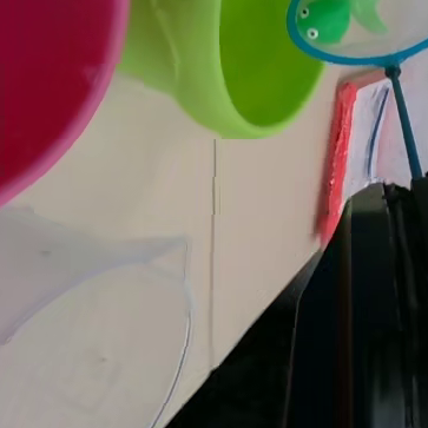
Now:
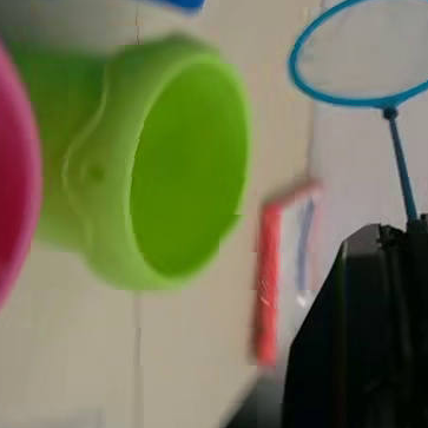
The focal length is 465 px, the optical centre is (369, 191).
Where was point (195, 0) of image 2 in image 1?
out of view
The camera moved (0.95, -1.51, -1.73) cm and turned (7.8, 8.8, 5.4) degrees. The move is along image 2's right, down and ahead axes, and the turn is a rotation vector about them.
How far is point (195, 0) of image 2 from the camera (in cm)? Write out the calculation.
Match in image 1: out of view, so can't triangulate
Estimated depth ≈ 20.7 cm
